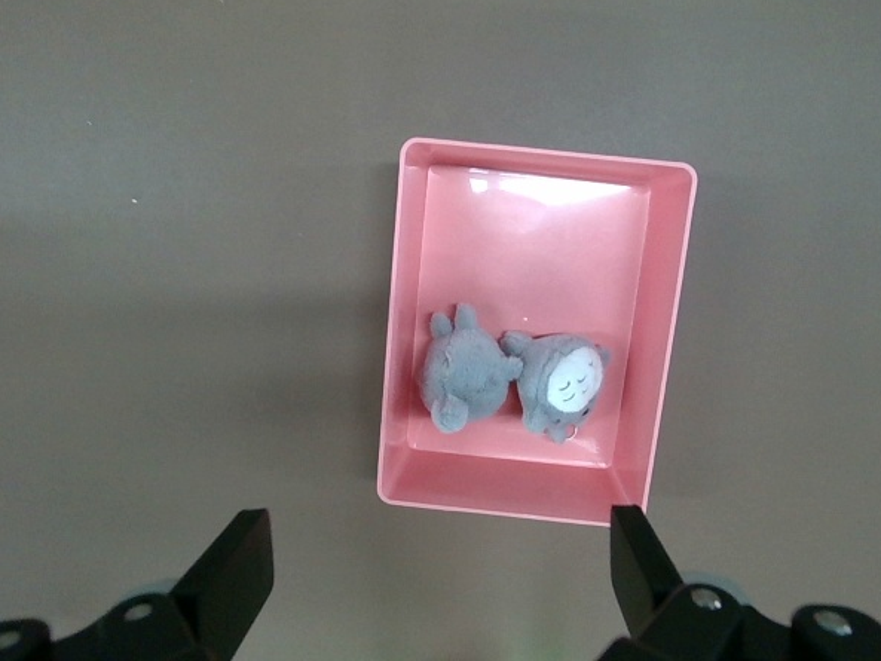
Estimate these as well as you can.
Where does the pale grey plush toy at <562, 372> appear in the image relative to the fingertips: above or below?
above
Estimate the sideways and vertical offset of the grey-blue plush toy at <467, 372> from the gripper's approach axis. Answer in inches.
right 0.1 in, then down 1.7 in
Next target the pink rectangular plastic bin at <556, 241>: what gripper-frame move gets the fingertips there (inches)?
right 3.6 in, then up 3.0 in, then forward 16.5 in
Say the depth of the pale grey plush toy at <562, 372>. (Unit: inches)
20.5 in
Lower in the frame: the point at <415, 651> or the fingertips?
the point at <415, 651>
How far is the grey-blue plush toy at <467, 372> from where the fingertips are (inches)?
14.3 in
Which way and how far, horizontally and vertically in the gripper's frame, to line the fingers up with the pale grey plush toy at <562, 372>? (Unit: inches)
right 3.5 in, then down 1.6 in
